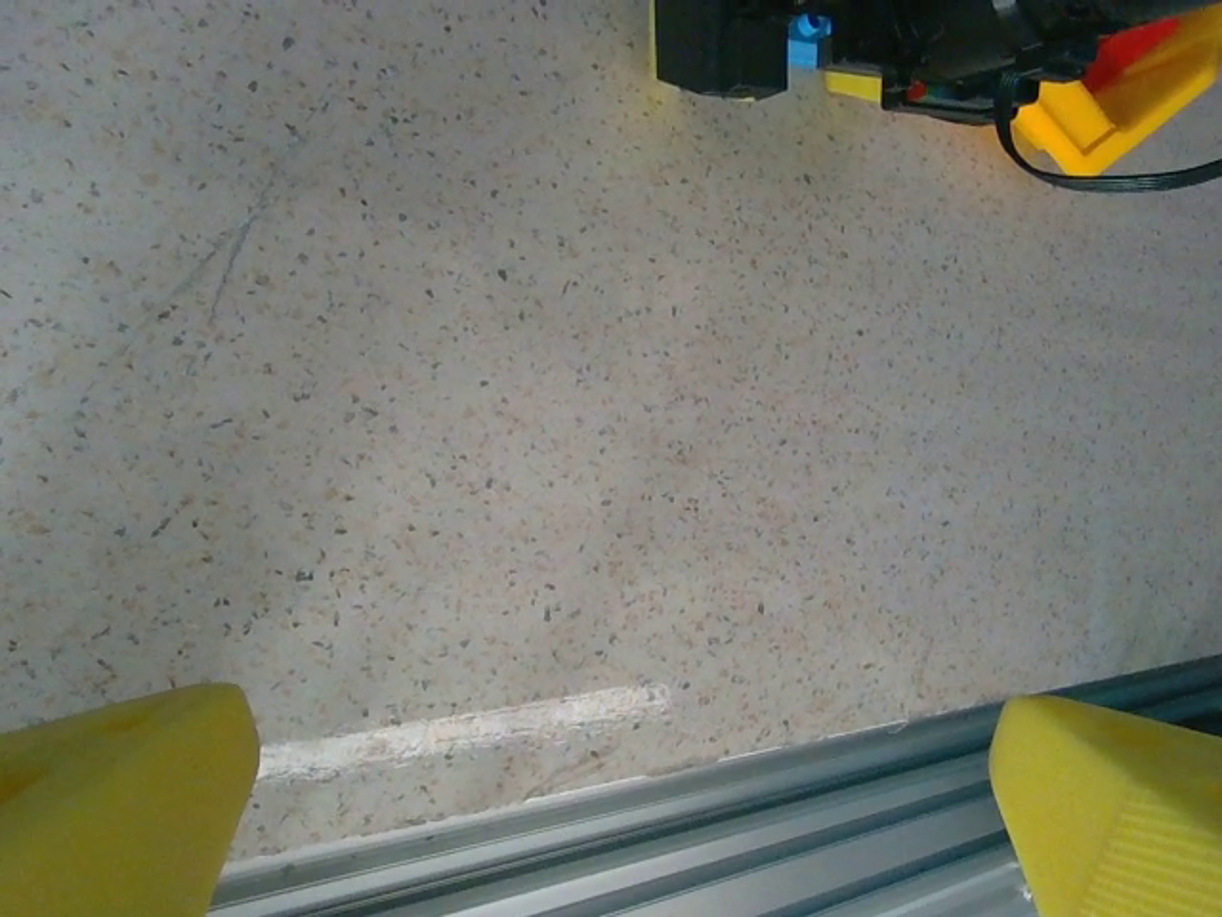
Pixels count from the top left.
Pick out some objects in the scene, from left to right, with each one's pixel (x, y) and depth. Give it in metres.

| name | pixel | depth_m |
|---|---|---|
| blue plastic block | [806, 33] | 0.235 |
| metal aluminum rail | [892, 820] | 0.364 |
| yellow plastic block | [1085, 132] | 0.368 |

